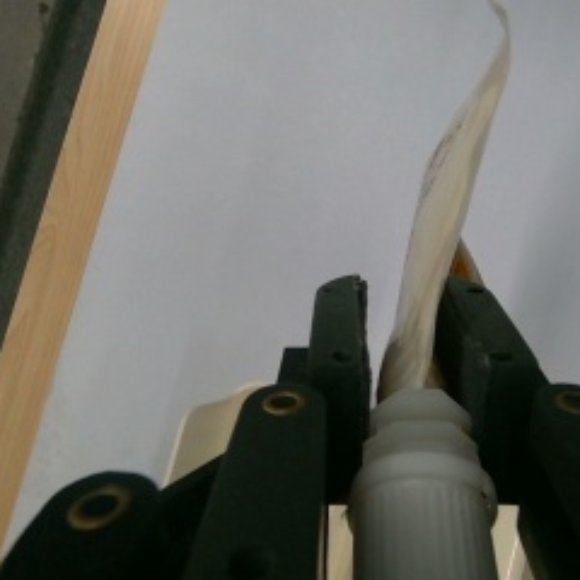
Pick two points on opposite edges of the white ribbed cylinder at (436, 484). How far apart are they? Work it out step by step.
Physical size ≈ 1.9 cm
Endpoints: (354, 484), (491, 484)
Size in the image = 491 - 354 = 137 px
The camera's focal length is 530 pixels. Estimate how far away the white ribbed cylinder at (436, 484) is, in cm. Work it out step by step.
Distance from the camera = focal length · physical size / size in the image = 530 · 1.9 / 137 = 7.4 cm
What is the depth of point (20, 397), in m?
0.46
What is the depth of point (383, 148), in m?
0.37
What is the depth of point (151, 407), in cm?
39.8
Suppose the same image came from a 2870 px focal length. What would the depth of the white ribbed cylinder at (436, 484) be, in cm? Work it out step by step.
Distance from the camera = focal length · physical size / size in the image = 2870 · 1.9 / 137 = 39.8 cm
